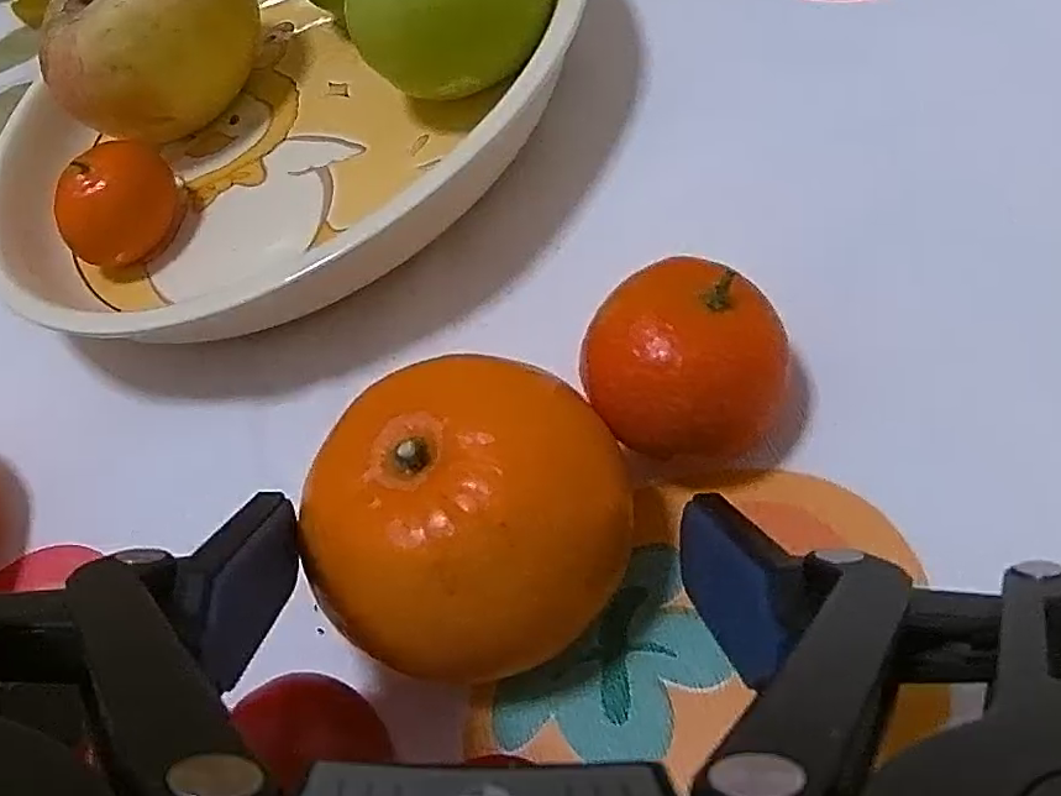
Prompt: After exchanging the two side halves of this picture, would the right half contain the part of the plate located at (327, 177)?
Response: yes

Prompt: Is the plate located at (327, 177) closer to the image's right edge than to its left edge?
Response: no

